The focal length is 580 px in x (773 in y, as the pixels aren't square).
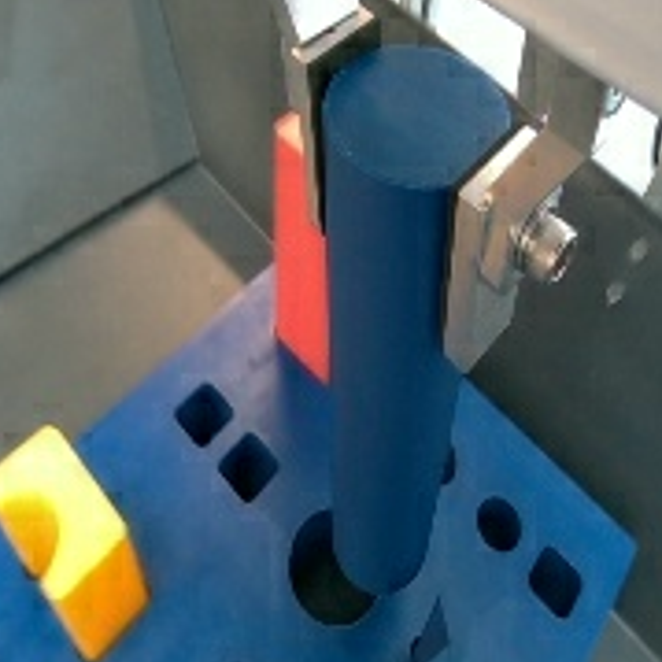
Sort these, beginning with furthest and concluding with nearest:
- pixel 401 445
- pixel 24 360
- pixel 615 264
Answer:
pixel 24 360 → pixel 615 264 → pixel 401 445

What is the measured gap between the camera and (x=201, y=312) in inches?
15.40

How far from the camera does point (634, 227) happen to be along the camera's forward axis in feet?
0.856

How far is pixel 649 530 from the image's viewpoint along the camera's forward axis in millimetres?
288

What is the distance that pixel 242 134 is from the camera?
0.421 m

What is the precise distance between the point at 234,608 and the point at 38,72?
308 millimetres

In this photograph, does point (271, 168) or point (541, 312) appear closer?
point (541, 312)

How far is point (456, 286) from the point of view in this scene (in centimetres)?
12.7

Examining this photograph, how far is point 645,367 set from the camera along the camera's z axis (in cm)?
27.2

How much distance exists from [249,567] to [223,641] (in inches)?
1.03

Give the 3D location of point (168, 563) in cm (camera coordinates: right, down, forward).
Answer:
(-7.1, 7.7, 25.6)

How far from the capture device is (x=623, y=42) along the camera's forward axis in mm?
71

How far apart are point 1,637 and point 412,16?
0.294 m

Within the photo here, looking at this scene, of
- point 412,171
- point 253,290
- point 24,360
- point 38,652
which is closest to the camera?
point 412,171

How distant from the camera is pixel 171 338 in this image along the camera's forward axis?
0.379 meters

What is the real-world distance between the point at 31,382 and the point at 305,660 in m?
0.217

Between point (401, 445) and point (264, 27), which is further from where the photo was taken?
point (264, 27)

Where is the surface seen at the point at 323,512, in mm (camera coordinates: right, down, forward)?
(-3, 65, 274)

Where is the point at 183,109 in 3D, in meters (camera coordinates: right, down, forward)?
(-0.111, -0.126, 0.454)

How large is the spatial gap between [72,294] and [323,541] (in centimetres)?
21.6

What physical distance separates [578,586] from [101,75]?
394 millimetres

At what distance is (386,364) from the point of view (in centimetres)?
14.9

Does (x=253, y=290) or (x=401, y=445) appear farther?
(x=253, y=290)
